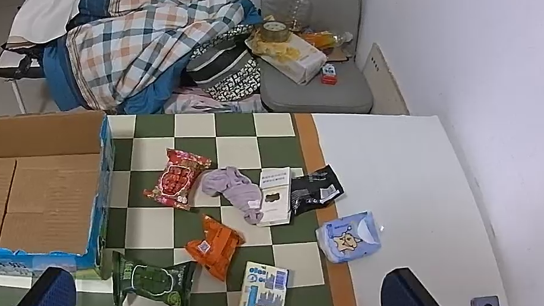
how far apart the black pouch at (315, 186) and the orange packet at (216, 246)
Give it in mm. 227 mm.
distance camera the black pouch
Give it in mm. 658 mm.
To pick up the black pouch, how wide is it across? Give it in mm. 67 mm.
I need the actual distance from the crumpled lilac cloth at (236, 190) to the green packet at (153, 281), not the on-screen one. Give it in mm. 207 mm.
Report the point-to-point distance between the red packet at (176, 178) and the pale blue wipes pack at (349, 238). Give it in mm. 315 mm.
